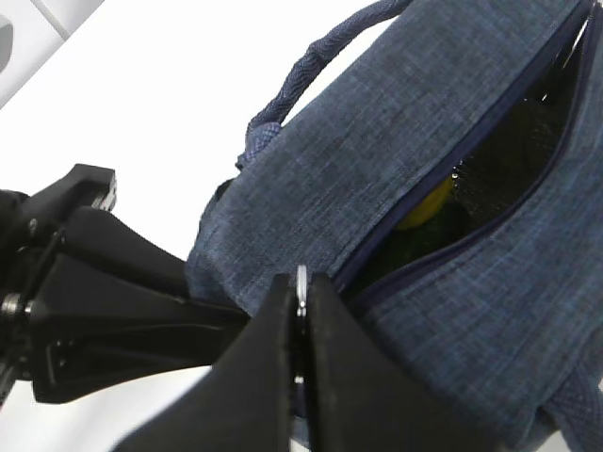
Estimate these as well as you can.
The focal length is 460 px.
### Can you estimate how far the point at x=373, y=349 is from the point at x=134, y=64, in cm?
63.2 cm.

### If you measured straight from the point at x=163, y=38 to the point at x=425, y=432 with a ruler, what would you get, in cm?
66.8 cm.

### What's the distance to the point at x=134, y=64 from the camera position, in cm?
62.5 cm.

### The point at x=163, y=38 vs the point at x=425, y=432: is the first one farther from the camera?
Yes.

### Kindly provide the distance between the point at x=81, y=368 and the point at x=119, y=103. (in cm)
49.0 cm.

